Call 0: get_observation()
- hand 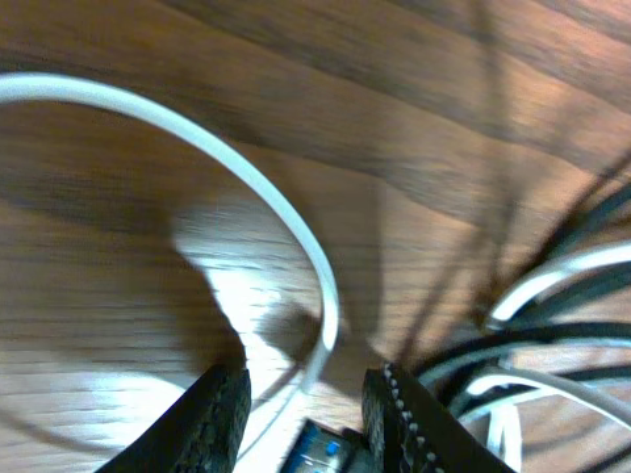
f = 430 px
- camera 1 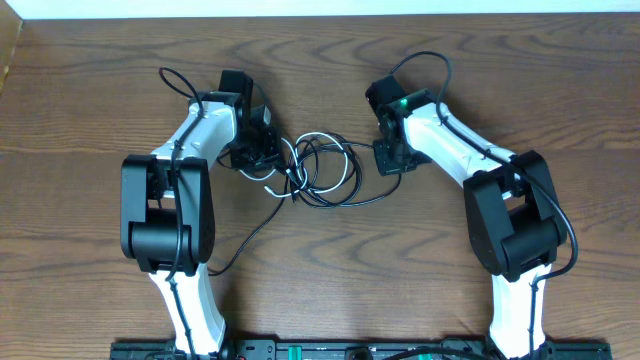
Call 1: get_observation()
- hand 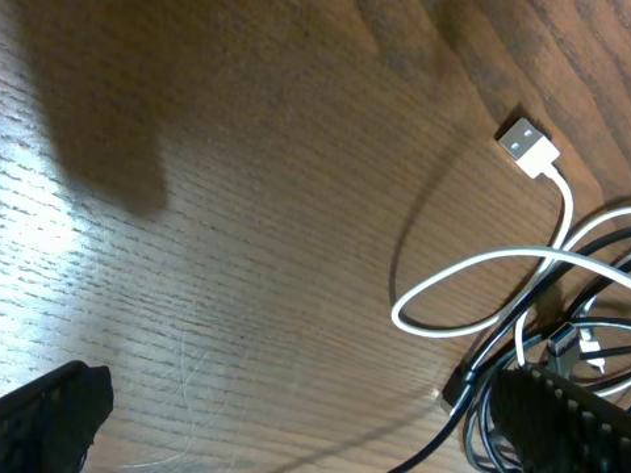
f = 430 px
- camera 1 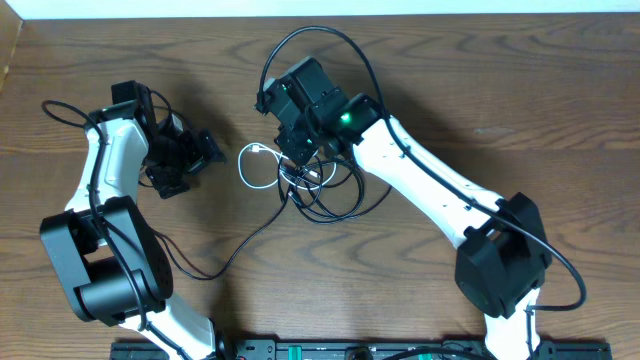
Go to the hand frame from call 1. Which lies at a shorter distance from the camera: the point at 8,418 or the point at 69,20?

The point at 8,418 is closer to the camera.

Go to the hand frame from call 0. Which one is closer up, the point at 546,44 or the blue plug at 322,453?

The point at 546,44 is nearer.

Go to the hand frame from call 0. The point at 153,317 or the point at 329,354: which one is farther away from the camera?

Probably the point at 329,354.

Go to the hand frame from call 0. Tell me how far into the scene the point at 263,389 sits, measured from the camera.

That's 0.099 meters.

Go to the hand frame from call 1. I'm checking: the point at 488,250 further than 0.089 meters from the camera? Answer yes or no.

yes

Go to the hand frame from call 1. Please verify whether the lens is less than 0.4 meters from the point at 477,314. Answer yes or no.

yes

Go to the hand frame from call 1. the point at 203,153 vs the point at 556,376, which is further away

The farther one is the point at 203,153.

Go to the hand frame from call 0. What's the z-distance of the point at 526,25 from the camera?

It's 0.079 meters away.

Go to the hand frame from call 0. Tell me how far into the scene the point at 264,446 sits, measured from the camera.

The depth is 0.109 meters.

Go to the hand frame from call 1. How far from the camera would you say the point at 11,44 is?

About 0.102 meters from the camera.

